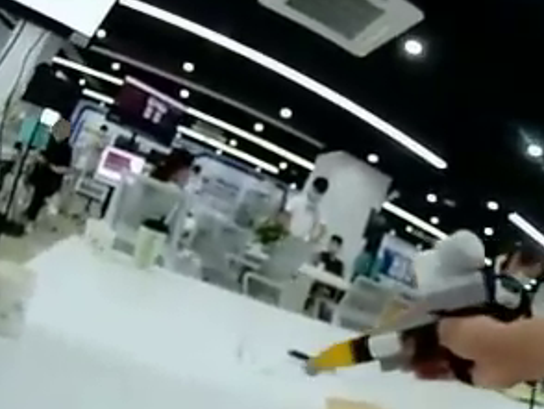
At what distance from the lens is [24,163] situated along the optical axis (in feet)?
11.818

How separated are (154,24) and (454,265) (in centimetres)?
551.5

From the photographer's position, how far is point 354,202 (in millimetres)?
5218

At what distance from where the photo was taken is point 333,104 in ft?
17.223

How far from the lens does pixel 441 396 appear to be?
927mm

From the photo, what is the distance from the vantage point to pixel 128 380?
471mm

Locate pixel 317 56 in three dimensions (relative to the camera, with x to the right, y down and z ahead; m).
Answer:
(0.426, -1.611, 4.024)

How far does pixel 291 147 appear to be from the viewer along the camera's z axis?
5.766 meters

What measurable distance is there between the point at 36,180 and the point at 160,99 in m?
1.912

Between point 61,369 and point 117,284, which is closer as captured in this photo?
point 61,369

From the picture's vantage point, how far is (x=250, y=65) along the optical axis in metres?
5.129

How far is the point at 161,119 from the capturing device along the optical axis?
2.992m

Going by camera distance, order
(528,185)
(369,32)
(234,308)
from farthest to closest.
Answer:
(528,185) > (369,32) > (234,308)

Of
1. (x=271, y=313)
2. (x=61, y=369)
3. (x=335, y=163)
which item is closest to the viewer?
(x=61, y=369)

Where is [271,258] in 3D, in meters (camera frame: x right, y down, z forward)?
(-0.009, 0.415, 3.044)

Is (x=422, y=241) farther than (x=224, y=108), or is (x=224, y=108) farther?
(x=224, y=108)

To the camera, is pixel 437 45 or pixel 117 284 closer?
pixel 117 284

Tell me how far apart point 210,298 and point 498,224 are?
16.029 feet

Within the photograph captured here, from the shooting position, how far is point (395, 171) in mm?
5416

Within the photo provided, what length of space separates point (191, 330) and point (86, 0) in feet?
2.123

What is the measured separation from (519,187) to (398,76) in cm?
221.8

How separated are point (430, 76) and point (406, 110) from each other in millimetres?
829

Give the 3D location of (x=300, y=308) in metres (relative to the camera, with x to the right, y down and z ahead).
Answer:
(0.231, 0.857, 3.176)
